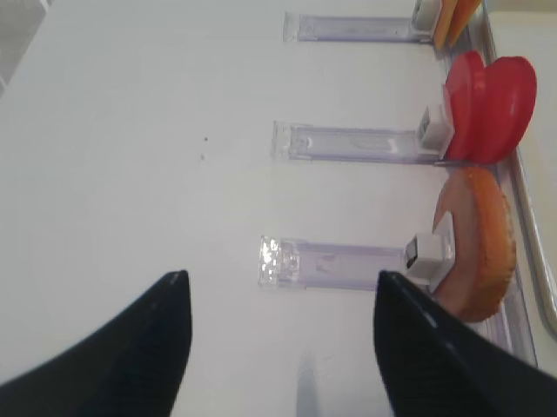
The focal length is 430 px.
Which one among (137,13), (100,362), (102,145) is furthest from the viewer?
(137,13)

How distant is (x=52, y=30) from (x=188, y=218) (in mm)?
308

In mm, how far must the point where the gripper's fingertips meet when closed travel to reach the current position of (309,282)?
203

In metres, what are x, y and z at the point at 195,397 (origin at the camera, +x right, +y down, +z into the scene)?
(-0.055, 0.137, 0.282)

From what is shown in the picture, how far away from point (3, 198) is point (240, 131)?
21.4 cm

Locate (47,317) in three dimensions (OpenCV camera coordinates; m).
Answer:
(-0.170, 0.094, 0.315)

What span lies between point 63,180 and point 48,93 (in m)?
0.117

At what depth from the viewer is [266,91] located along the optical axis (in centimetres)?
42.1

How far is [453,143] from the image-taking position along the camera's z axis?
13.51 inches

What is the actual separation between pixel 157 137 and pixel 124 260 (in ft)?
0.400

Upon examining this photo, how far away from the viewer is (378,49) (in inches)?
17.27

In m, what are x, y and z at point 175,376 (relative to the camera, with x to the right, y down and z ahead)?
(-0.025, 0.046, 0.105)

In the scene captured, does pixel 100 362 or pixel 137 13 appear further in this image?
pixel 137 13

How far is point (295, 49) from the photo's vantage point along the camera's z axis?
1.470 ft

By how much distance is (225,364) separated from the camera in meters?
0.292

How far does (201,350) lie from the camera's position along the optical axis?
0.975ft

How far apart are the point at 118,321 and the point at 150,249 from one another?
26.0cm

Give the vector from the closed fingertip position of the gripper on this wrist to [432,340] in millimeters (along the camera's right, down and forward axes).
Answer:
(28, 1, -40)

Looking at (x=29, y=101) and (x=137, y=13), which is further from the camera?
(x=137, y=13)

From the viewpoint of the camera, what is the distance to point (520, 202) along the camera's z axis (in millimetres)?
339

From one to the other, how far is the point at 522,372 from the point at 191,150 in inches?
13.65

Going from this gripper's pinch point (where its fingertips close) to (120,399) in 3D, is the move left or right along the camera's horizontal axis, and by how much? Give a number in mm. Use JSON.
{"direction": "left", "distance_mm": 28}

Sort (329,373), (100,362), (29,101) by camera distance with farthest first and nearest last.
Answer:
(29,101)
(329,373)
(100,362)

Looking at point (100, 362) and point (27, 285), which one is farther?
point (27, 285)

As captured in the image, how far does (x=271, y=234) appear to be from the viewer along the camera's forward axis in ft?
1.116

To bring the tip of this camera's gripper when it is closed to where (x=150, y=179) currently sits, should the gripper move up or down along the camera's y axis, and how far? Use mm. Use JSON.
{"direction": "up", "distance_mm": 36}

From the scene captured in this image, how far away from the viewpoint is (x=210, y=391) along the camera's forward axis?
284 mm
